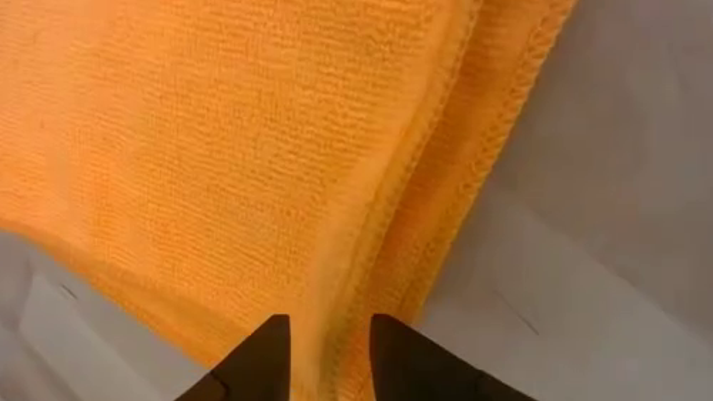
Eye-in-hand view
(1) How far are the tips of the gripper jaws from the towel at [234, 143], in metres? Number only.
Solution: 0.059
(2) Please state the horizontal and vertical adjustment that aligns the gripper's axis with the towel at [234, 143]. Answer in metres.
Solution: 0.027 left, then 0.039 up
